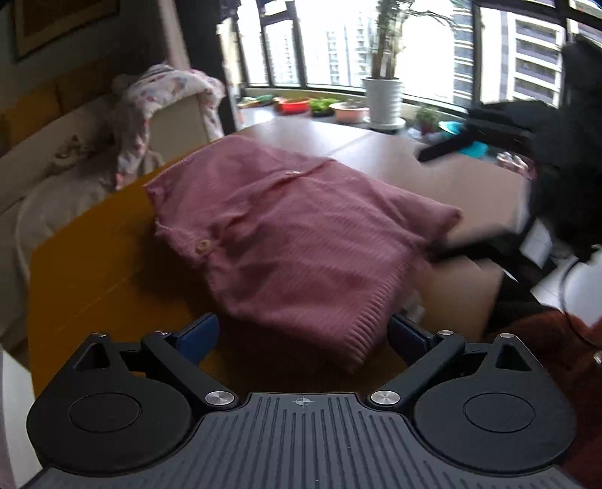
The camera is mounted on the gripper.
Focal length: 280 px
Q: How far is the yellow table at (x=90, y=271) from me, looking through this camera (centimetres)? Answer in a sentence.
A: The yellow table at (x=90, y=271) has a depth from the camera of 25.2 centimetres.
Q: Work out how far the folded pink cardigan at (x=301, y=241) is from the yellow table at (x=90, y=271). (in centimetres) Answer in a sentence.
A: The Euclidean distance from the folded pink cardigan at (x=301, y=241) to the yellow table at (x=90, y=271) measures 25.2 centimetres.
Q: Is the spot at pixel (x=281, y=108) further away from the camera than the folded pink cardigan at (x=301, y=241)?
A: yes
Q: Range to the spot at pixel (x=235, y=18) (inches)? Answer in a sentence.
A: The spot at pixel (x=235, y=18) has a depth from the camera of 105.0 inches.
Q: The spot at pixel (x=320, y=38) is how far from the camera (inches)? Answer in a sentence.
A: In camera coordinates, the spot at pixel (x=320, y=38) has a depth of 88.9 inches.
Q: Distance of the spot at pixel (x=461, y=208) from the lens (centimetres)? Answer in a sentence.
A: The spot at pixel (x=461, y=208) appears at a camera distance of 26.4 centimetres.
